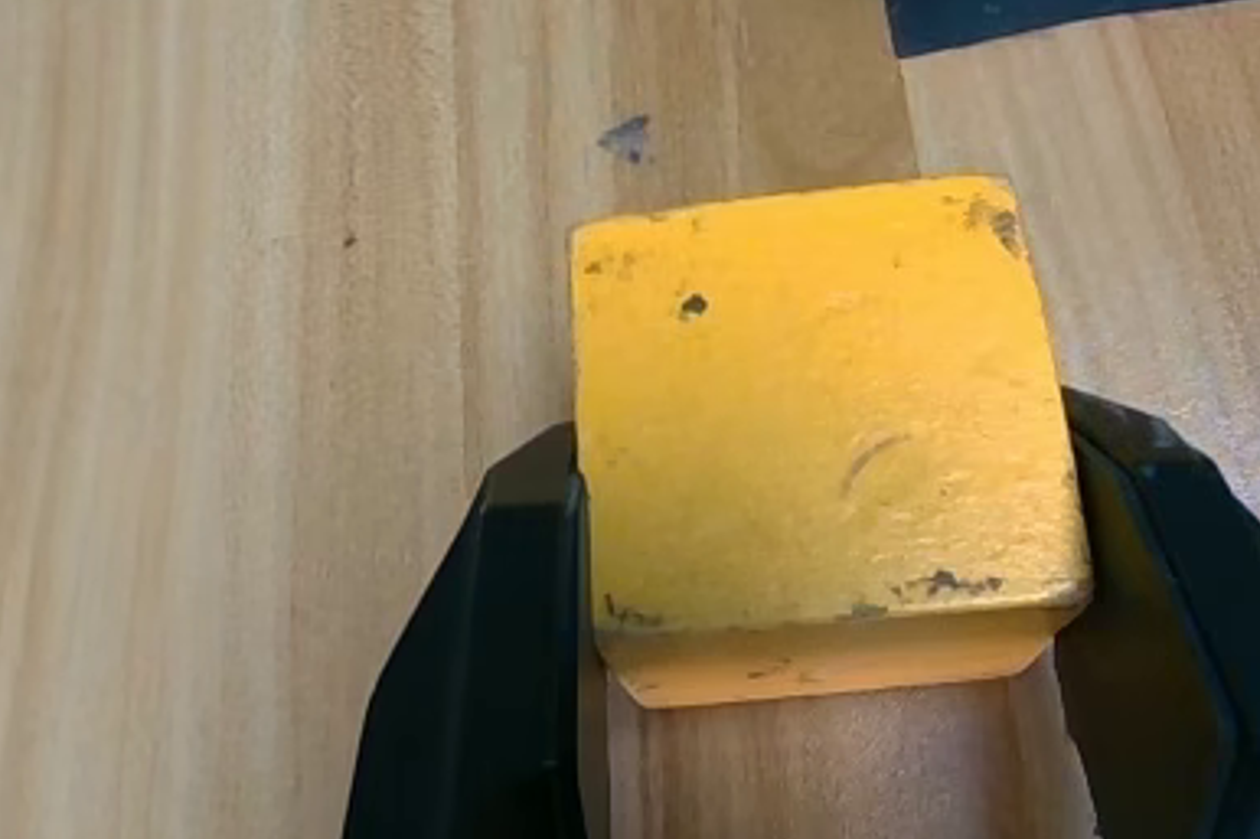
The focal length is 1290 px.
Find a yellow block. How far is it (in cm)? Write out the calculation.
Location: (820, 409)
Edges: (584, 464), (1061, 419)
Apparent span = √((1061 − 584)² + (464 − 419)²) = 479 px
Physical span ≈ 3.9 cm
Depth = focal length × physical span / apparent span = 1290 × 3.9 / 479 = 10.5 cm
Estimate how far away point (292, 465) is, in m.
0.157
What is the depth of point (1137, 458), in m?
0.100
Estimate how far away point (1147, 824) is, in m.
0.092
